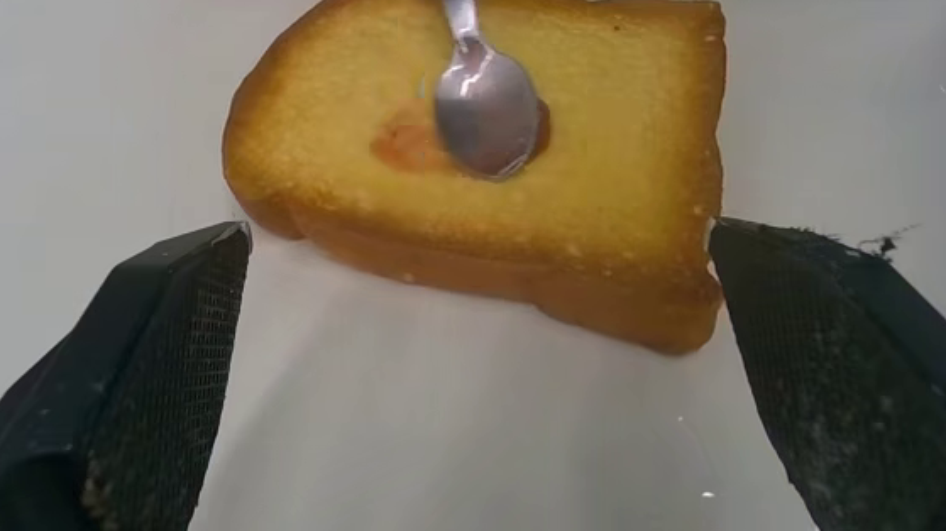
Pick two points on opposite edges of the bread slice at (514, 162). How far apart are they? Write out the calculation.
Real size ≈ 13.2 cm
Edge pixels: (223, 137), (721, 180)
Size in the image = √((721 - 223)² + (180 - 137)²) = 500 px
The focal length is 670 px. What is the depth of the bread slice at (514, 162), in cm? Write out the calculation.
Distance from the camera = focal length × real size / size in the image = 670 × 13.2 / 500 = 17.7 cm
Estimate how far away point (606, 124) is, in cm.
17.1
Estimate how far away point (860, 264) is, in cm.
7.4
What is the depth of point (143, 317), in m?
0.069
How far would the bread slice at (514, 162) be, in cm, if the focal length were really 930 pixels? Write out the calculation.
Distance from the camera = focal length × real size / size in the image = 930 × 13.2 / 500 = 24.6 cm
